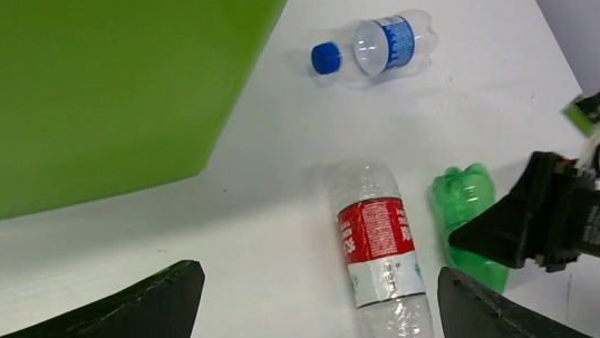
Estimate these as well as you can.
Would taping a card over the left half of the image leave the green bottle seen at x=462, y=193 mostly uncovered?
=> Yes
Compared with the left side of the image, does the right side show more or less of the green bottle seen at x=462, y=193?
=> More
